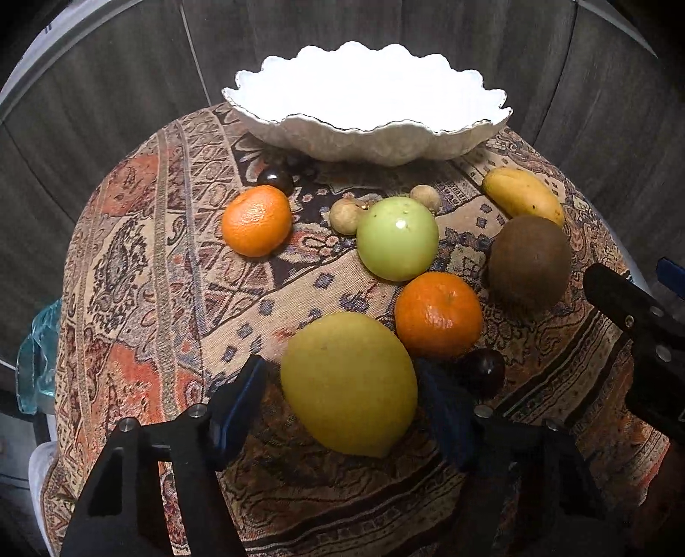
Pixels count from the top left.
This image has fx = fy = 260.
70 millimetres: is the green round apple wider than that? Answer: No
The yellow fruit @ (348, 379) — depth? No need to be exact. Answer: I'd say 85 millimetres.
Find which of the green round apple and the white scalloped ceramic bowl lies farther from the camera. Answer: The white scalloped ceramic bowl is further.
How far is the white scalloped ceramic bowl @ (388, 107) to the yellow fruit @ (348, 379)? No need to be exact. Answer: approx 303 millimetres
